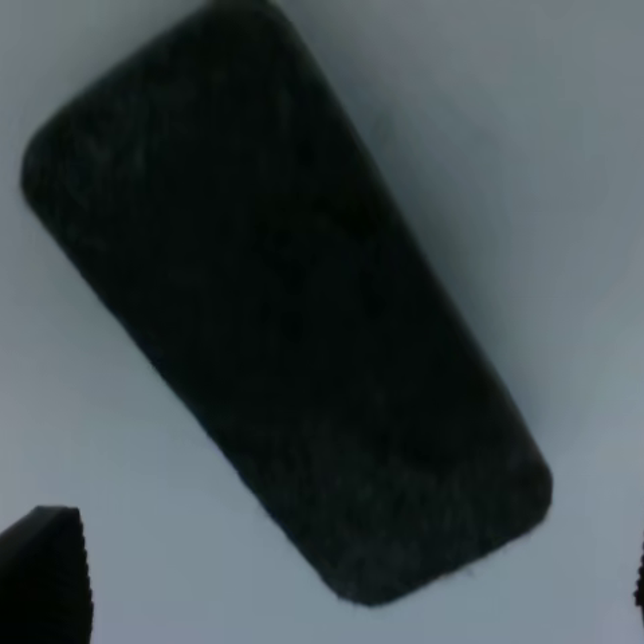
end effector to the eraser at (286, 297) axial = 27 millimetres
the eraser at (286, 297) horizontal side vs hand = Left
